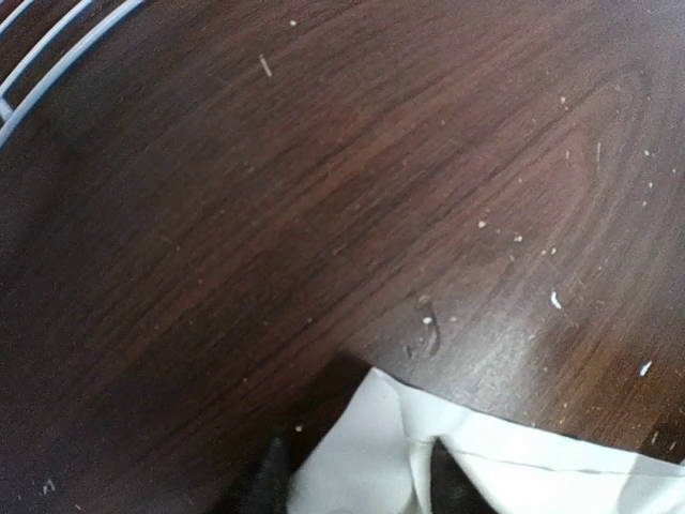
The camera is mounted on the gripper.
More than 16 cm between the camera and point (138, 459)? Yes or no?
No
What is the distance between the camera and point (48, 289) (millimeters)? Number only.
85
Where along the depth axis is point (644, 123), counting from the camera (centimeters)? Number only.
12.7
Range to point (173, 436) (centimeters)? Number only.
9.0
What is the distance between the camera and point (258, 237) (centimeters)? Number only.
9.7
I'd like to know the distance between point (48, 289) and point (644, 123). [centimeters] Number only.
25.4
